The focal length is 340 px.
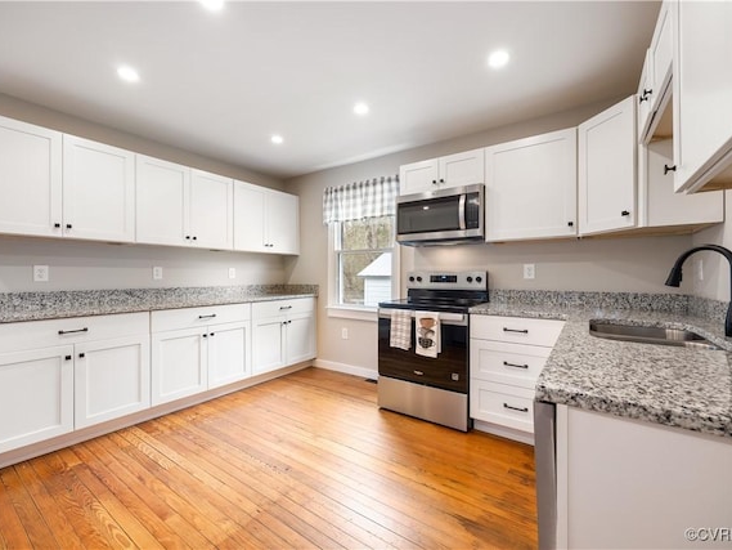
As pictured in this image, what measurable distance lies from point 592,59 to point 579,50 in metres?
0.15

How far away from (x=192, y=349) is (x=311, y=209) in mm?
2149

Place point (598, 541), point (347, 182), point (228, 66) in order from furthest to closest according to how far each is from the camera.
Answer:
point (347, 182) > point (228, 66) > point (598, 541)

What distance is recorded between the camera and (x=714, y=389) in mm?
717

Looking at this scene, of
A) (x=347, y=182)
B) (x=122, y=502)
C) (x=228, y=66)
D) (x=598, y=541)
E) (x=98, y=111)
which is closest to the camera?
(x=598, y=541)

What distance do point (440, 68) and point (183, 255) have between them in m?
2.80

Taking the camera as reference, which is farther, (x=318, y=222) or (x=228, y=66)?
(x=318, y=222)

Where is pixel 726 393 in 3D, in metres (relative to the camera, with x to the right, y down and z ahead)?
(0.70, 0.23, 0.70)

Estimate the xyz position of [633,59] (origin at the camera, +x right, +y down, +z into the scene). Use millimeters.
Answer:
(1574, -1268, 2074)

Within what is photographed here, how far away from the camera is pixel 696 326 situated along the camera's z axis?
63.3 inches

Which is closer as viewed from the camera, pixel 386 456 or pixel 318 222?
pixel 386 456

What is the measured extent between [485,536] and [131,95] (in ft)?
11.0

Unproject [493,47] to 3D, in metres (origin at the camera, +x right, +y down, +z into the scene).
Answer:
(0.71, -1.27, 1.94)

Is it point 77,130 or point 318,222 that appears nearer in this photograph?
point 77,130

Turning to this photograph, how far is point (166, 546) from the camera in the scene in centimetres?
142

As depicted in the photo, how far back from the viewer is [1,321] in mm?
1871

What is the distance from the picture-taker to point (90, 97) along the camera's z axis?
7.66ft

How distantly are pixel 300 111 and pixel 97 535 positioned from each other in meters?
2.78

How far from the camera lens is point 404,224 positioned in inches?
120

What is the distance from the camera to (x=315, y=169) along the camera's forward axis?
13.4 ft

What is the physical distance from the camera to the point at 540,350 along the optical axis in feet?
7.43

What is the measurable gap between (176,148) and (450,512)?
12.2ft

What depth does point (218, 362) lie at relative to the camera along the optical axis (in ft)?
9.94
